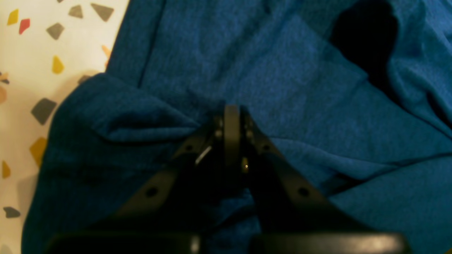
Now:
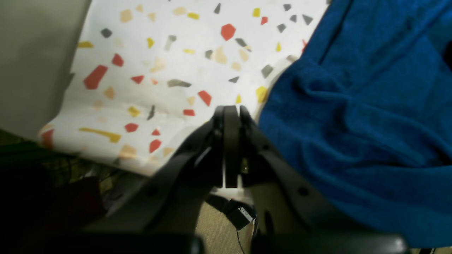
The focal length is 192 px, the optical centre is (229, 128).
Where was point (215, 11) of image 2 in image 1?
out of view
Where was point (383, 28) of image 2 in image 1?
[231, 14]
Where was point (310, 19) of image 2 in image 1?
[109, 10]
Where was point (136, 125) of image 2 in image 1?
out of view
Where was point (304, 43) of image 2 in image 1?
[107, 51]
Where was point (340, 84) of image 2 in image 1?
[175, 111]
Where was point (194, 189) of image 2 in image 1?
on the gripper
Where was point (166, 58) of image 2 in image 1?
out of view
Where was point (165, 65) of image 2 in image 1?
out of view
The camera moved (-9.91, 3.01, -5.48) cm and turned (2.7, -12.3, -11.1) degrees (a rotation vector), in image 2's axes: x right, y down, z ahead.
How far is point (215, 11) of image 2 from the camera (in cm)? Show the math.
Same point in image 1: out of view, so can't triangulate
Depth ≈ 16.3 cm
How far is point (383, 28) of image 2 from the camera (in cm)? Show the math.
Same point in image 1: (231, 14)
Lens distortion: small
Corrected for the turn = (231, 14) rotated by (-2.7, 12.3, 11.1) degrees = (294, 28)
Disparity in x = 294 − 383 = -89 px
Pixels from centre = 294 − 229 = 65 px
Depth = (focal length × move right − pixels from centre × move ahead) ÷ disparity = (192 × (-9.91) − 65 × (-5.48)) ÷ (-89) = (-1902.72 − (-356.2)) ÷ (-89) = -1546.52 ÷ (-89) = 17.4 cm
